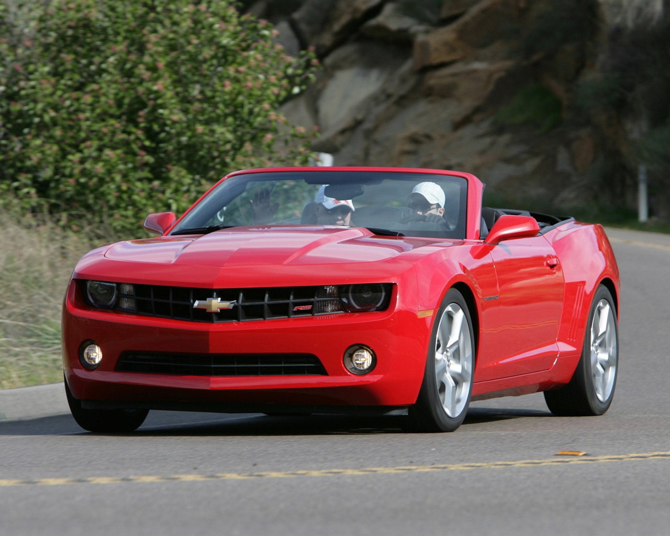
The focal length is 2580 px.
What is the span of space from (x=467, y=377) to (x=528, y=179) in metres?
57.6

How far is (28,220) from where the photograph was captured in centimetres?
2775

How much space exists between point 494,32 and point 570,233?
60903 mm

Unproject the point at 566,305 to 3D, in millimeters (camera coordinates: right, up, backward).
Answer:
(1369, -224, -15258)

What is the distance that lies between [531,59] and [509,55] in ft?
3.97

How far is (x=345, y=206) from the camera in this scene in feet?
47.0

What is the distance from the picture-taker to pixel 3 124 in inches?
1197

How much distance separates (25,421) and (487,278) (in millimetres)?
3307

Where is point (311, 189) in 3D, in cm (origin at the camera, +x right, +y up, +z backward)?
(-14, 47, -1529)

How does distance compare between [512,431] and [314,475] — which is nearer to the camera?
[314,475]

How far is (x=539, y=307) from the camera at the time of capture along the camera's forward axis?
575 inches

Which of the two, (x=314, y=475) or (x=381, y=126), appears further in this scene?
(x=381, y=126)

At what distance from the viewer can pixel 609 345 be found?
16641mm

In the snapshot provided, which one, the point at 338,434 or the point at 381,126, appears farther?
the point at 381,126

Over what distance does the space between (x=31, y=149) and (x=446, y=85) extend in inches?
1890

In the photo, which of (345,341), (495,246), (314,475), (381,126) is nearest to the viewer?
(314,475)

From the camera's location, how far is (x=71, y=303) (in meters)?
12.7

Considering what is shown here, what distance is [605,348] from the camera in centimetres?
1655

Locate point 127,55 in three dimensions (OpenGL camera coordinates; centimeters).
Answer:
(-244, 249, -3028)

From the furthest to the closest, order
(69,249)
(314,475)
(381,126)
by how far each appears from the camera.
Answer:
(381,126) > (69,249) > (314,475)

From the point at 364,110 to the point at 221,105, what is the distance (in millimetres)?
50249

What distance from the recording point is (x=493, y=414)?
1641cm

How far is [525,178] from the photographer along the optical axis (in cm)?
7044
